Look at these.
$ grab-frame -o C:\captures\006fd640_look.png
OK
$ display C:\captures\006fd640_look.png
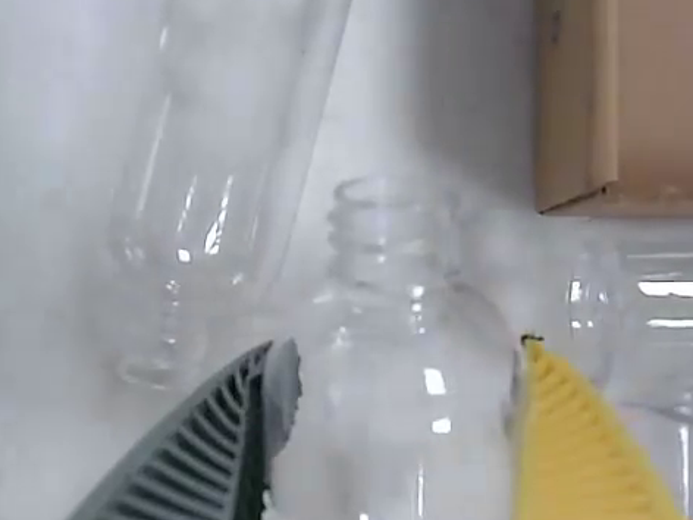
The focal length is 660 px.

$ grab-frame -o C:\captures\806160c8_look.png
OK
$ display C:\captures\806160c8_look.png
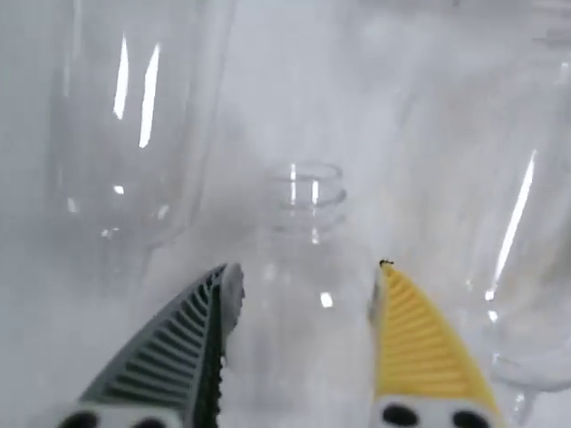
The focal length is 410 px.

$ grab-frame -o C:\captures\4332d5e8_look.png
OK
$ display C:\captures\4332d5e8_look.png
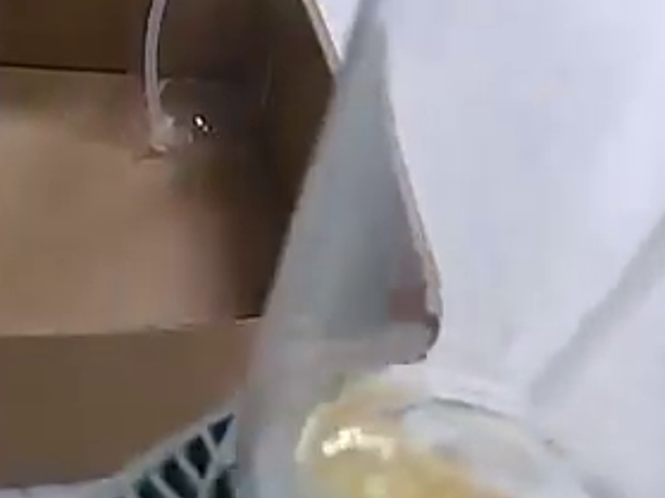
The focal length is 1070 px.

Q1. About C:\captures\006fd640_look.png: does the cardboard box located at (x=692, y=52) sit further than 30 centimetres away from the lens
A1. no

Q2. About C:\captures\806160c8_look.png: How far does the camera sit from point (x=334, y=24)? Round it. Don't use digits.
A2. thirteen centimetres

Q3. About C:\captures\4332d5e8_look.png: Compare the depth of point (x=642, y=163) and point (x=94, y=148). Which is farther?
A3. point (x=642, y=163)

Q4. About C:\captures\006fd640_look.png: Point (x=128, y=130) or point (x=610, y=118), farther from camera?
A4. point (x=128, y=130)

